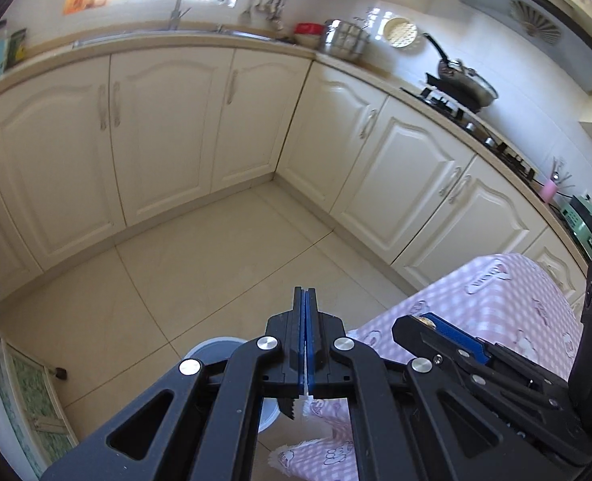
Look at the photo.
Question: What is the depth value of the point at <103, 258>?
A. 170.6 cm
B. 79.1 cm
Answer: B

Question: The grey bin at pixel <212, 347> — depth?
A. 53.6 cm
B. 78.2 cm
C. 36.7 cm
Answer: A

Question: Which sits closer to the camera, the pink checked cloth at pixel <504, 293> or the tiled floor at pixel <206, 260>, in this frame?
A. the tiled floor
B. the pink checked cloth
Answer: B

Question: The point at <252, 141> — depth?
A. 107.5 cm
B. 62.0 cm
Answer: A

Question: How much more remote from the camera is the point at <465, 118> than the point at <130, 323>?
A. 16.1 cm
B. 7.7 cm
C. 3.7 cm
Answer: A

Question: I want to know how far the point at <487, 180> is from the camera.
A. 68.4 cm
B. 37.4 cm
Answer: A

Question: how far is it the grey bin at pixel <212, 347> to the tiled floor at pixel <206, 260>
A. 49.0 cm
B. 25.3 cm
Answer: A

